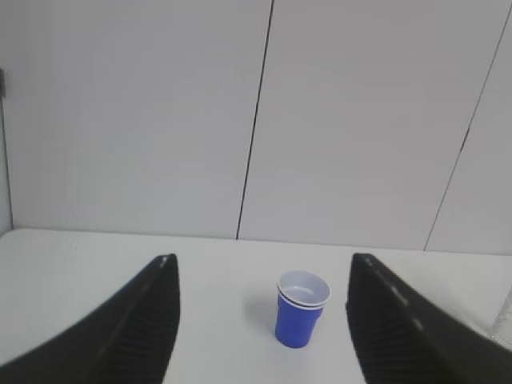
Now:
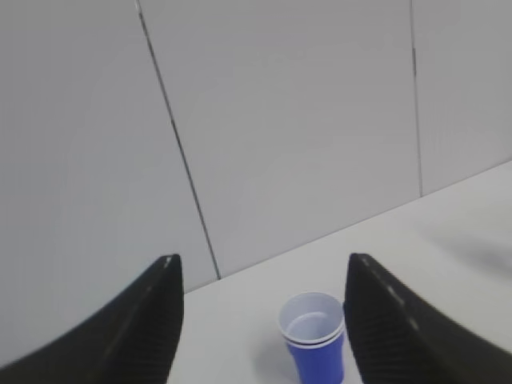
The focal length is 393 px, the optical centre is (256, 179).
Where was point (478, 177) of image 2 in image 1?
[478, 256]
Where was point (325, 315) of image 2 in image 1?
[312, 294]
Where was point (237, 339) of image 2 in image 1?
[236, 285]
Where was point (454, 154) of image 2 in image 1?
[466, 229]
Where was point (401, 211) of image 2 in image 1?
[402, 254]
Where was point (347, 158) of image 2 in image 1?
[378, 192]
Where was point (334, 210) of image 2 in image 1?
[348, 228]
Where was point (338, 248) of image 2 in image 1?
[339, 258]
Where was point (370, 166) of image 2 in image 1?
[394, 207]
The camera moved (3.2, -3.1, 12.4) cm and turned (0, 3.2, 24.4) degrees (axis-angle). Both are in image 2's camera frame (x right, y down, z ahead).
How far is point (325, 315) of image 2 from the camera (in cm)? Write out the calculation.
Match in image 1: (312, 294)
Lens distortion: small
Without the rotation = (312, 294) rotated by (0, -3.2, -24.4) degrees = (332, 264)
Shift in y = 264 - 315 = -51 px
Pixels from centre = 264 - 179 = 85 px
Depth = (focal length · move down - pixels from centre · move ahead) / shift = (393 · (-3.1) - 85 · 12.4) / (-51) = (-1218.3 - 1054) / (-51) = -2272.3 / (-51) = 44.6 cm
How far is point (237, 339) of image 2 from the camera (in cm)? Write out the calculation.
Match in image 1: (236, 285)
Lens distortion: small
Without the rotation = (236, 285) rotated by (0, -3.2, -24.4) degrees = (260, 289)
Shift in y = 289 - 339 = -50 px
Pixels from centre = 289 - 179 = 110 px
Depth = (focal length · move down - pixels from centre · move ahead) / shift = (393 · (-3.1) - 110 · 12.4) / (-50) = (-1218.3 - 1364) / (-50) = -2582.3 / (-50) = 51.6 cm
